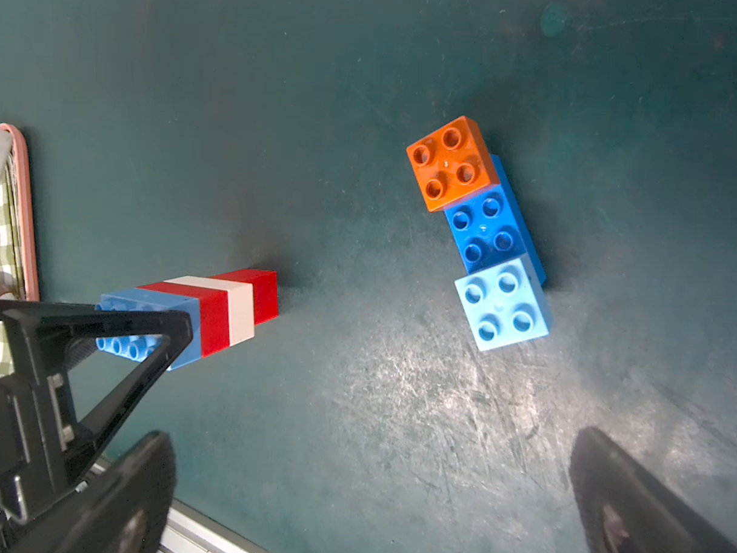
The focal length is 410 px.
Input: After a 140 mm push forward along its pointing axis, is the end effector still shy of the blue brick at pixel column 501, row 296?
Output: No
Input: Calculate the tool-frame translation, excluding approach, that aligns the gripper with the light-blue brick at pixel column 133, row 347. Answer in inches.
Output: Left 4.5 in, down 2.2 in
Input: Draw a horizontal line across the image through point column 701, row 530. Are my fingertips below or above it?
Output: Above
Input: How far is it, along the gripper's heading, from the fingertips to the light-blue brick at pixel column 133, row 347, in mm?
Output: About 96 mm
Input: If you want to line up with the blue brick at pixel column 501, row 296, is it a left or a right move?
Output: Right
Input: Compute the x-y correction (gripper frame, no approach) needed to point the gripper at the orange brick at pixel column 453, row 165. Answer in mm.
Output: Right 43 mm, up 28 mm
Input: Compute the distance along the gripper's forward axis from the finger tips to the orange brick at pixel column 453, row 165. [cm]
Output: About 11.8 cm
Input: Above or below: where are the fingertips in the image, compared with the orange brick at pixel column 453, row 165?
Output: Below
